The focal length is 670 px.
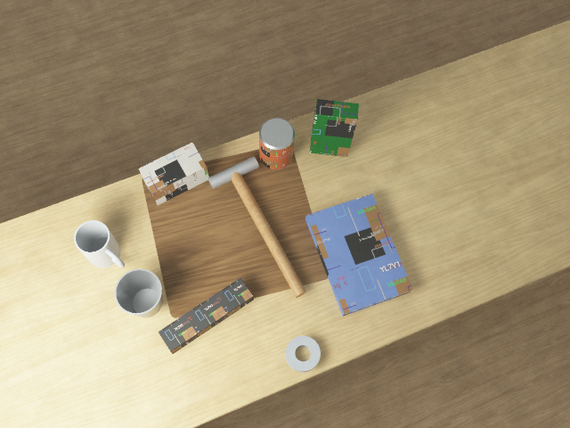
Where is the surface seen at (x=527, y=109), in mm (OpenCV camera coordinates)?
(562, -242, 1532)

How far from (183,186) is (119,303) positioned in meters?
0.29

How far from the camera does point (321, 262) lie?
4.571 ft

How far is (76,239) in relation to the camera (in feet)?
4.24

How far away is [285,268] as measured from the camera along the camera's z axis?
53.60 inches

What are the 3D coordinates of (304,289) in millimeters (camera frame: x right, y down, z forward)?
(39, 153, 1352)

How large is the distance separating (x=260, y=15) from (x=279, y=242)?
4.185 ft

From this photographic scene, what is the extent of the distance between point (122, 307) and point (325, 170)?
522 millimetres

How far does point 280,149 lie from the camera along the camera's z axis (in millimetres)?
1362

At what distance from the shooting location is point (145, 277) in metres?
1.31

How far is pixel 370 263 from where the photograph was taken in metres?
1.37

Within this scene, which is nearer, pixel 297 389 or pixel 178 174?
pixel 178 174

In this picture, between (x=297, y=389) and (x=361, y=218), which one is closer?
(x=361, y=218)

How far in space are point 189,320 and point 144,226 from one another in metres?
0.24

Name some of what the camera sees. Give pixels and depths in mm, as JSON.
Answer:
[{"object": "mug", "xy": [93, 241], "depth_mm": 1390}, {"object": "can", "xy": [276, 143], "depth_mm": 1363}, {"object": "box", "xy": [333, 127], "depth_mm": 1354}]

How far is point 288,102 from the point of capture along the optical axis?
228.2cm

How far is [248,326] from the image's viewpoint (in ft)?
4.41

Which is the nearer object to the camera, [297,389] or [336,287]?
[336,287]
